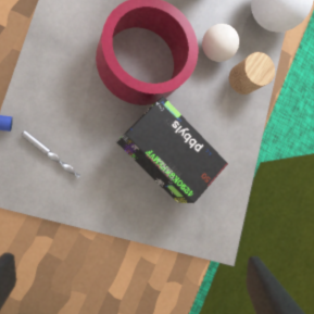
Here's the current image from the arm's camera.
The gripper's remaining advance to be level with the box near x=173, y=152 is 21.0cm.
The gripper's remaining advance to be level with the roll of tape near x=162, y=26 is 28.6cm.
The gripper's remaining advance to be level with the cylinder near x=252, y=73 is 27.7cm.
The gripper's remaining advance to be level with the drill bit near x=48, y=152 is 22.2cm.
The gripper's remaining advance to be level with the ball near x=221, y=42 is 28.0cm.
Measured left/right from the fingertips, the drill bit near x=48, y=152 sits 9.6cm left.
